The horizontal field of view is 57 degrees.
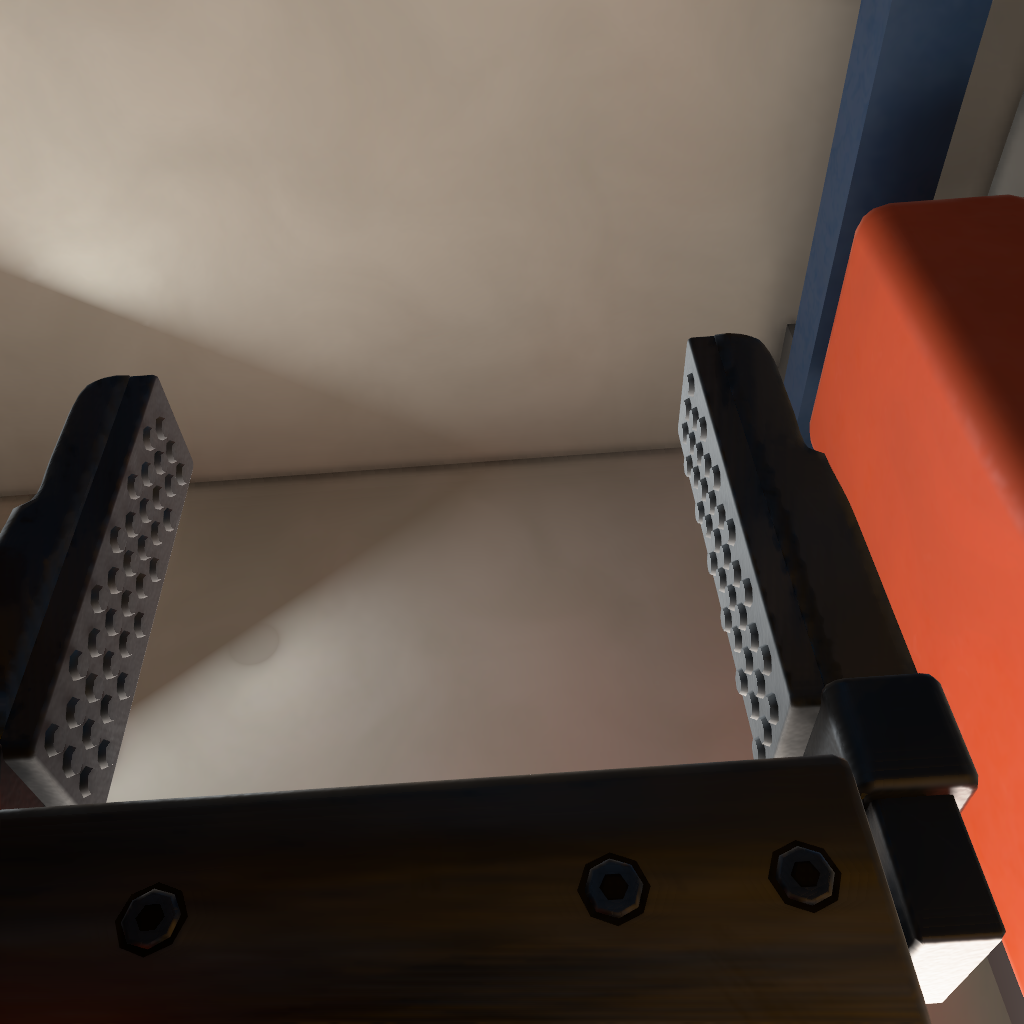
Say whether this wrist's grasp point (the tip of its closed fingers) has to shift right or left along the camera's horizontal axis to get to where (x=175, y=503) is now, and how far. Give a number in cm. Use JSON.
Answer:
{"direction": "left", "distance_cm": 3.4}

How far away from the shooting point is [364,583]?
89.30 inches

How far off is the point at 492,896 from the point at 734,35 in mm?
1961

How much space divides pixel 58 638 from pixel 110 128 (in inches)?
79.60

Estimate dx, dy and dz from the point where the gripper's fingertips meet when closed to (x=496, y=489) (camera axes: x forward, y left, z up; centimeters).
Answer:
(232.7, 2.9, 4.3)

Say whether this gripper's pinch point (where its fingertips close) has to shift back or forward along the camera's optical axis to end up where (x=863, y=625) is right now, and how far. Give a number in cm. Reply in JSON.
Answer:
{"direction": "back", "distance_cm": 3.9}

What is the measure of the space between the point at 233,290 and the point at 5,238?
46.5 centimetres

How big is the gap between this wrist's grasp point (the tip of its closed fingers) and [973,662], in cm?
120.6

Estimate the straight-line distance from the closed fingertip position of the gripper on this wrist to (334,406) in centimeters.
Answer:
228.9

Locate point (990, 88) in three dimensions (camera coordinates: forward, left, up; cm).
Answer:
(185.0, -93.5, 82.7)

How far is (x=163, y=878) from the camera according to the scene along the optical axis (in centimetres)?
6.6

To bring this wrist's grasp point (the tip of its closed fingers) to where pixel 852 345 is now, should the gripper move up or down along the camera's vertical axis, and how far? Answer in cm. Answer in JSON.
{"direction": "up", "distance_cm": 24.9}

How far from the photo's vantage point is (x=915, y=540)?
4.308 ft

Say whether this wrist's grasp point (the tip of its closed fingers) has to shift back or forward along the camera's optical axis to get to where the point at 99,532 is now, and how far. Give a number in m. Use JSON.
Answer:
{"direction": "back", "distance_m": 0.025}

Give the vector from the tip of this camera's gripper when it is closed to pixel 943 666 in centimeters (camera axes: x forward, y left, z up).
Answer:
(112.4, -58.2, -21.9)

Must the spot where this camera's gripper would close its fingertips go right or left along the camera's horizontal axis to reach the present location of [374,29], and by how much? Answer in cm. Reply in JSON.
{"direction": "left", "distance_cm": 23.8}

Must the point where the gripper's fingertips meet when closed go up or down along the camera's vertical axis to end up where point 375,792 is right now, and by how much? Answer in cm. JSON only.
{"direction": "down", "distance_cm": 3.6}

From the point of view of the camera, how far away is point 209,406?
2344 mm

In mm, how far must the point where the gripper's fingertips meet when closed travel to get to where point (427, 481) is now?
2371

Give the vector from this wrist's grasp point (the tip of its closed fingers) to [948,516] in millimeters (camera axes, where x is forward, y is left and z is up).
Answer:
(1078, -568, -21)
